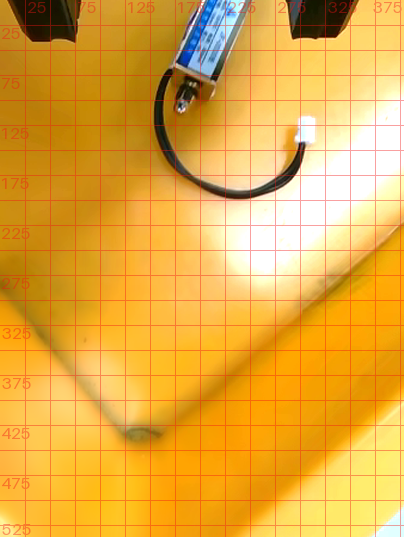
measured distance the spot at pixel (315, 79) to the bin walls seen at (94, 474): 13.2 cm
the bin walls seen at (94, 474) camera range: 11.6 cm
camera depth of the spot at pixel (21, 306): 14.3 cm
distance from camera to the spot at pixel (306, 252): 15.1 cm
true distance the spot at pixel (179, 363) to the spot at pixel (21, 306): 5.2 cm
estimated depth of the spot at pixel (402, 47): 15.2 cm
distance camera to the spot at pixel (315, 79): 15.0 cm
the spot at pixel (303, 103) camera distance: 14.9 cm
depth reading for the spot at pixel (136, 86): 14.4 cm
